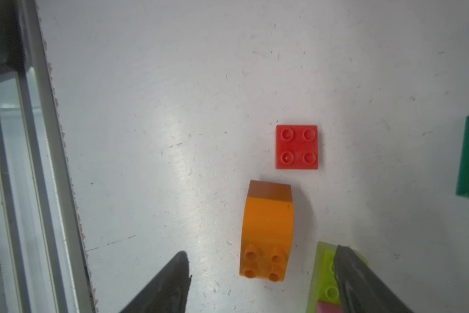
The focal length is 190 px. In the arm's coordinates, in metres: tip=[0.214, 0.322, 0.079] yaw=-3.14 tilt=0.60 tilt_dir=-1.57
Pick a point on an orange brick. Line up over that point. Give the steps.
Orange brick: at (267, 230)
Where the gripper would land: (256, 241)
Error right in the image ≈ 0.007 m
Error up in the image ≈ 0.006 m
Image right, in the arm's axes = (cos(yaw), sin(yaw)) = (cos(-3.14), sin(-3.14)) = (-1.000, -0.002)
Image up, in the arm's axes = (-sin(yaw), cos(yaw)) = (0.002, -1.000)
Move = error right · image right + error up · image up = 0.007 · (-1.000, -0.002) + 0.006 · (0.002, -1.000) = (-0.007, -0.006) m
Goal = tip + move = (0.214, 0.322) + (-0.007, -0.006) = (0.207, 0.316) m
Length of the move = √((-0.007)² + (-0.006)²) = 0.009 m
Lined up already (within 0.02 m)? 0.009 < 0.02, so yes
